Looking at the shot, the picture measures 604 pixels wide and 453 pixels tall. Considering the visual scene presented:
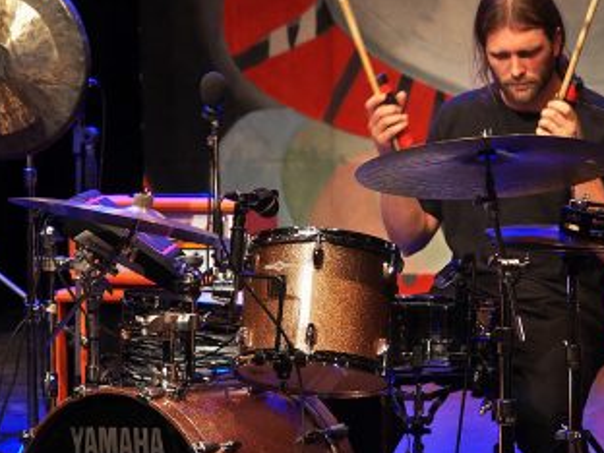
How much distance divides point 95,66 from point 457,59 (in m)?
2.87

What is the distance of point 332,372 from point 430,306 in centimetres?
33

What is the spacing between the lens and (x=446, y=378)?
4.49 m

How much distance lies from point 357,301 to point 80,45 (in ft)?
6.31

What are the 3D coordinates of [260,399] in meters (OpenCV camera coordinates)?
(-0.12, 0.50, 4.60)

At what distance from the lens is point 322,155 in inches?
398

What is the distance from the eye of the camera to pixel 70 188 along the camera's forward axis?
11934 millimetres

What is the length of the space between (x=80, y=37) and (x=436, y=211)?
5.02 feet

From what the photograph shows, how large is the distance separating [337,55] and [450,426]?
311 cm

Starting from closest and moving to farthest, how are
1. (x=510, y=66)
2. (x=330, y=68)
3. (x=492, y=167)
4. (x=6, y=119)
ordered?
1. (x=492, y=167)
2. (x=510, y=66)
3. (x=6, y=119)
4. (x=330, y=68)

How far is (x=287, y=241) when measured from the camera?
4.39 meters

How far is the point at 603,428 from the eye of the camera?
24.2ft

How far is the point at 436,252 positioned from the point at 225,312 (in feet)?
17.0

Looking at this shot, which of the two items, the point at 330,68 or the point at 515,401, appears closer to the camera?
the point at 515,401

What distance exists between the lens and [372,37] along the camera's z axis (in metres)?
9.90

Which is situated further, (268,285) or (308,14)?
(308,14)

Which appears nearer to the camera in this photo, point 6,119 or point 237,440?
point 237,440

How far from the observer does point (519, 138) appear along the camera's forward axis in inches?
150

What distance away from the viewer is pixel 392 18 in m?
9.86

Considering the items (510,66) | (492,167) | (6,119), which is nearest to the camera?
(492,167)

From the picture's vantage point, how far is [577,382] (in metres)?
4.48

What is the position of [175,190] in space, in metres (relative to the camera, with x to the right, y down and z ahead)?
(-0.84, -0.24, 10.50)

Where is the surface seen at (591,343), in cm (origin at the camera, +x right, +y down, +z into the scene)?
(88, 35, 480)
